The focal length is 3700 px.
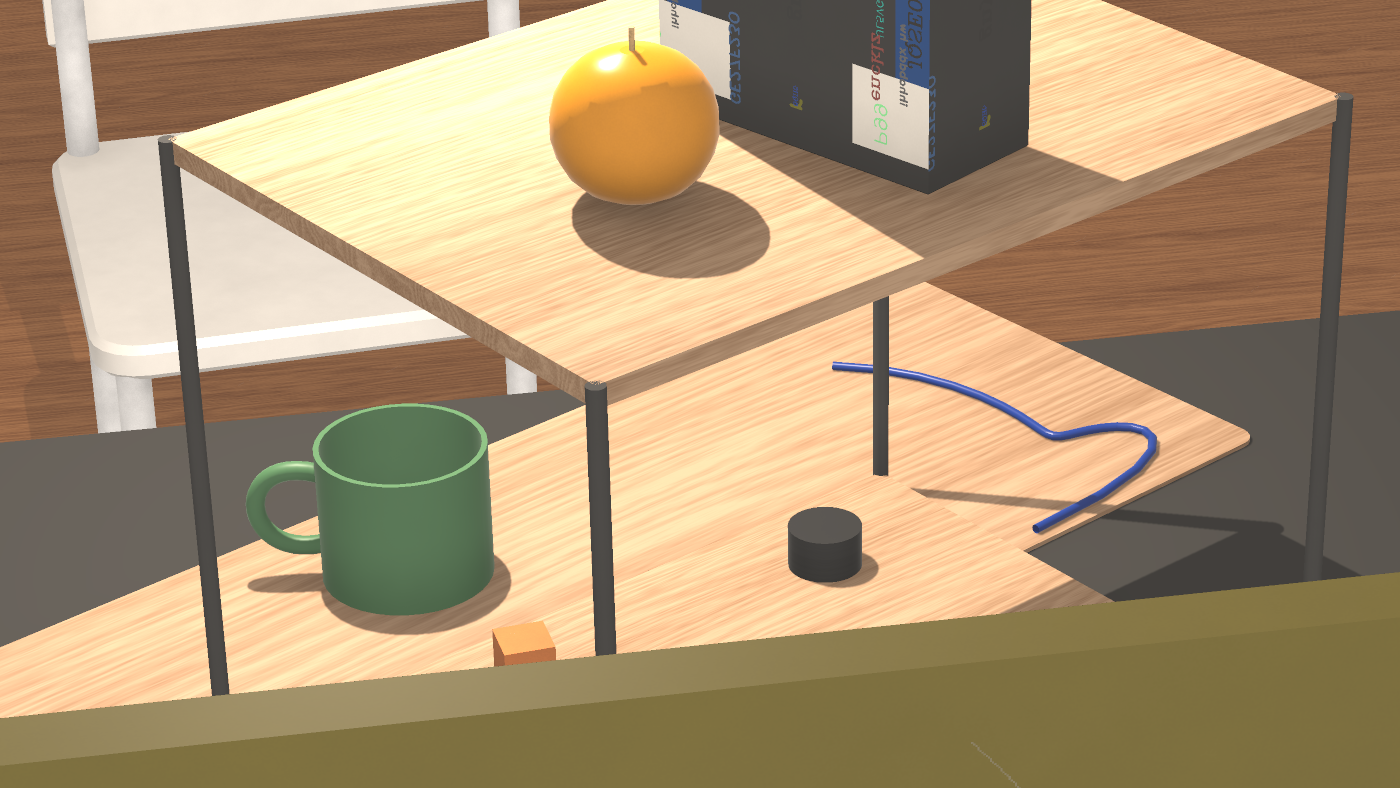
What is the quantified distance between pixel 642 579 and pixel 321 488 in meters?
0.17

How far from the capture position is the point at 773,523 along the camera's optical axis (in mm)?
1950

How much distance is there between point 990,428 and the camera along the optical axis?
2.06 metres

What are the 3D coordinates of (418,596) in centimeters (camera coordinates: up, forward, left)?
(-10.3, 189.1, 14.4)

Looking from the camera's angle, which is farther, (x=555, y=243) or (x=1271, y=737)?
(x=555, y=243)

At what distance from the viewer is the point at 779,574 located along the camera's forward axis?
1903 mm

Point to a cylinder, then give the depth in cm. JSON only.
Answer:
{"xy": [825, 544], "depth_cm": 188.4}

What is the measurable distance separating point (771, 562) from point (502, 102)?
0.37m

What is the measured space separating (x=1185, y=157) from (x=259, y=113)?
0.41 metres

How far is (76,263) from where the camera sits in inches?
120.33

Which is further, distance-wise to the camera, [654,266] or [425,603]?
[425,603]

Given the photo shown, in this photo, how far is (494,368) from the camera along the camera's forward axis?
12.689ft

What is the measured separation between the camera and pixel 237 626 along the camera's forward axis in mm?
1889

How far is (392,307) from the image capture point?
2.96 m

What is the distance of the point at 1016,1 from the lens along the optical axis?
5.099 feet

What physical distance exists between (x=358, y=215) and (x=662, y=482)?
499 mm

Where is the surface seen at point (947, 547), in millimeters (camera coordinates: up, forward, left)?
(-80, 1924, -129)
